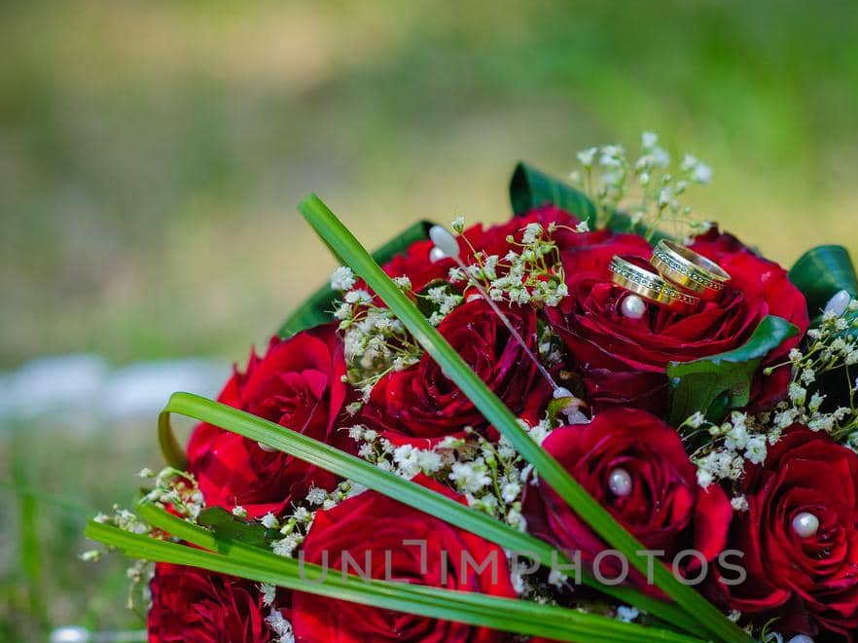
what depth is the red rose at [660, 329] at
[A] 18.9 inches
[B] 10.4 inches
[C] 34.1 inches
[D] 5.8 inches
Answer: A
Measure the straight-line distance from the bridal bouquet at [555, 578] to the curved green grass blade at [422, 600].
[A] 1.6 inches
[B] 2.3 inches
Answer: A
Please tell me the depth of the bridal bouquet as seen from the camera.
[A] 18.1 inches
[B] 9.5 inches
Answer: A
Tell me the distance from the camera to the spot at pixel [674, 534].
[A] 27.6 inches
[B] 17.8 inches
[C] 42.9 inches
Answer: B
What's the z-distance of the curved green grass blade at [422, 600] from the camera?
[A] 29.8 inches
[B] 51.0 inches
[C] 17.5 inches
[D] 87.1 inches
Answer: C
